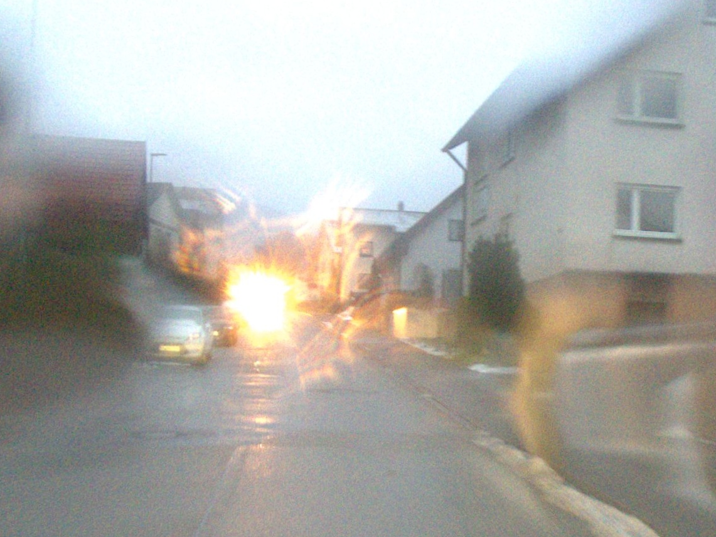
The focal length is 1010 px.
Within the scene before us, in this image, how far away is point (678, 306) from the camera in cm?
2638

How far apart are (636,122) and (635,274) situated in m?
3.89

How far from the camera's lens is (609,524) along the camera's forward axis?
7.28m

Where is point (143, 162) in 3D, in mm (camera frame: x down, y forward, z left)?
(-4387, 45063, 9263)

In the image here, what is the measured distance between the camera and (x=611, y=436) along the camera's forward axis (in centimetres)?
1238

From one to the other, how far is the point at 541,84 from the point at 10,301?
52.8ft

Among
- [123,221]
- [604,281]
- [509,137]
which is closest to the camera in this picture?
[604,281]

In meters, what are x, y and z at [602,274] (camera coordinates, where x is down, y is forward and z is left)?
(0.14, 26.22, -6.40)

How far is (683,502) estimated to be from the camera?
25.8 ft

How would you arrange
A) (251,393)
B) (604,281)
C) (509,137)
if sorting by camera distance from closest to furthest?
(251,393)
(604,281)
(509,137)

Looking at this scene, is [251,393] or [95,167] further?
[95,167]

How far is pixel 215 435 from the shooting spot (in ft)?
42.2

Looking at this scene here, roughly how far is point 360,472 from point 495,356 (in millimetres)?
17146

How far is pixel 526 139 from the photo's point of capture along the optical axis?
3060 cm

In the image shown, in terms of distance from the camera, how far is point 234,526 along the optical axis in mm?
7480

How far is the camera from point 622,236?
26406 millimetres

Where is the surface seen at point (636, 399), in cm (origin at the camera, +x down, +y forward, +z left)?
(241, 1919, -539)

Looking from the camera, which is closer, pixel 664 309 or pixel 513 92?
pixel 664 309

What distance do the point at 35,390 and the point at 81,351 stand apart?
1060 cm

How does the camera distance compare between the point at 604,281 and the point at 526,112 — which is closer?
the point at 604,281

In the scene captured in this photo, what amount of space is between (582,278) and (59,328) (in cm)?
1294

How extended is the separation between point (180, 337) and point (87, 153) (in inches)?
823

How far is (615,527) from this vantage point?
23.4ft
